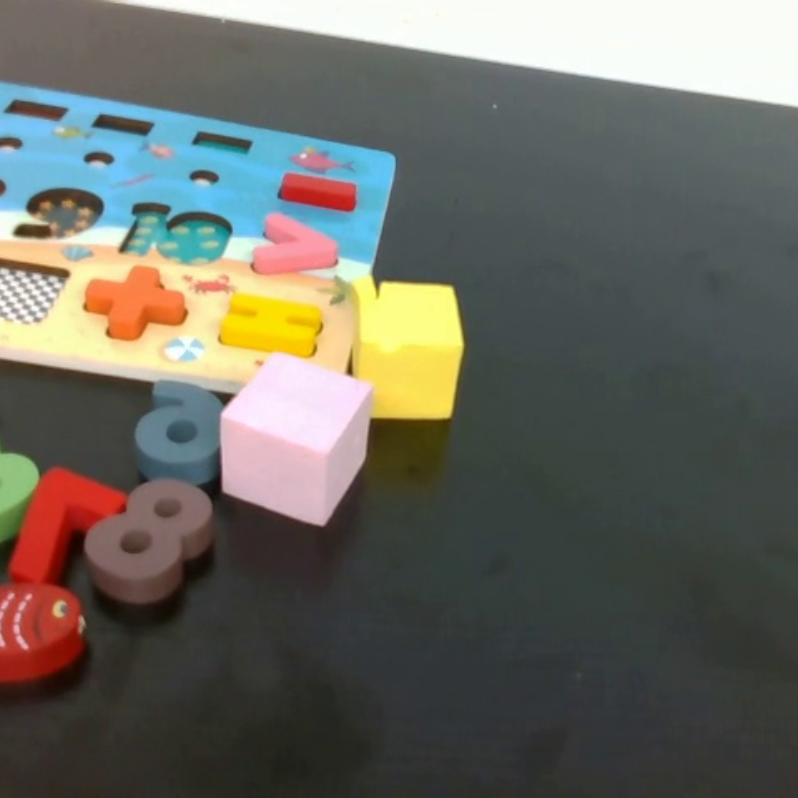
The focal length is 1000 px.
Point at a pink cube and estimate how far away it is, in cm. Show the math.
Location: (296, 423)
Edge pixels: (267, 507), (319, 366)
Span in the image = √((319 - 267)² + (507 - 366)²) = 150 px
Real span ≈ 3.7 cm
Distance = focal length · real span / span in the image = 1000 · 3.7 / 150 = 24.7 cm
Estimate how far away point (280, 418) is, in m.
0.236
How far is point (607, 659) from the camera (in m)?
0.237
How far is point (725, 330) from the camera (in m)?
0.338
